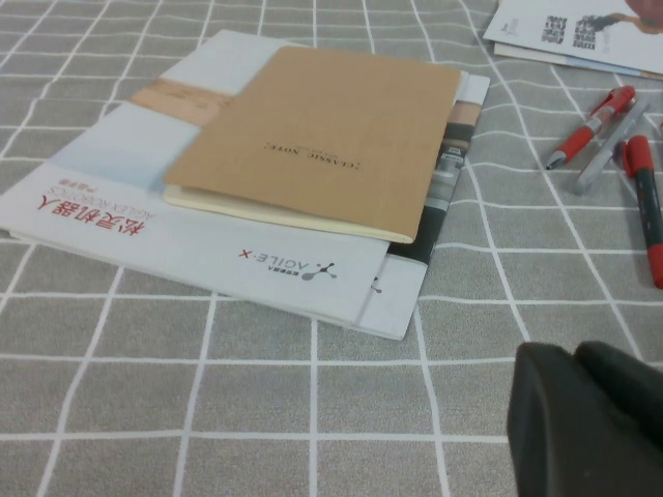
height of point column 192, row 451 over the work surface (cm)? 0.0 cm
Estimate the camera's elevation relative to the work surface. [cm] 21.6 cm
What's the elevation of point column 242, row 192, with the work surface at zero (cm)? 1.7 cm
